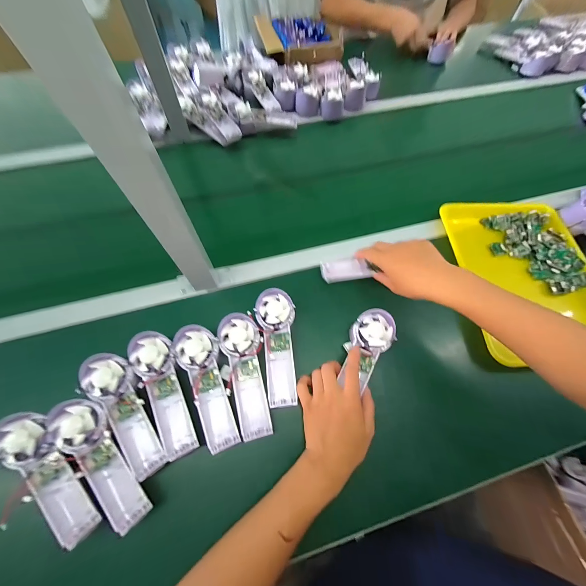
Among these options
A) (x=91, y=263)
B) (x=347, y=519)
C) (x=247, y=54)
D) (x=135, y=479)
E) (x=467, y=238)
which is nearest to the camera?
(x=135, y=479)

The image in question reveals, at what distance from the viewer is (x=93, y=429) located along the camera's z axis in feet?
1.109

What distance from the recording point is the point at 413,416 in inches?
19.23

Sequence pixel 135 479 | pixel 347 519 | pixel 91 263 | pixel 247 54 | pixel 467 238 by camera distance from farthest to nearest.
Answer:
pixel 247 54 > pixel 467 238 > pixel 347 519 > pixel 91 263 > pixel 135 479

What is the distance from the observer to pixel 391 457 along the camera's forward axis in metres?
0.480

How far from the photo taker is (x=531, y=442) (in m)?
0.371

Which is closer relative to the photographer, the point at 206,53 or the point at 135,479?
the point at 135,479

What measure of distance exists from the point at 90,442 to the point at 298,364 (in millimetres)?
343

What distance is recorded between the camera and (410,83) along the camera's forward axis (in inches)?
36.67

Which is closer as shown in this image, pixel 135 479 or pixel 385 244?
pixel 135 479

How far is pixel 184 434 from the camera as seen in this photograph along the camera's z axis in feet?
1.163

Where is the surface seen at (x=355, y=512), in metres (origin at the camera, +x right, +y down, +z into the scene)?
(0.112, 0.389, 0.453)

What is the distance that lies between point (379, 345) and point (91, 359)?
41.7cm

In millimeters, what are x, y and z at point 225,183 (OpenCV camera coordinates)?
(-227, -367, 856)

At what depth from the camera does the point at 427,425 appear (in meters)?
0.472

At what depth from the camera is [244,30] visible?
90.6cm

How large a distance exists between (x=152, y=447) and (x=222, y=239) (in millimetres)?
725

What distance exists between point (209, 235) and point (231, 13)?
0.779 m

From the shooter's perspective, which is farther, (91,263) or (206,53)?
(206,53)

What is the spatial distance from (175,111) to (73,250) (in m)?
0.444

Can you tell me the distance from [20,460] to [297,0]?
131.3 centimetres

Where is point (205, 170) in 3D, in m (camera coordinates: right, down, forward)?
(-0.263, -0.369, 0.770)

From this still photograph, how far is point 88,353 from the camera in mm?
508
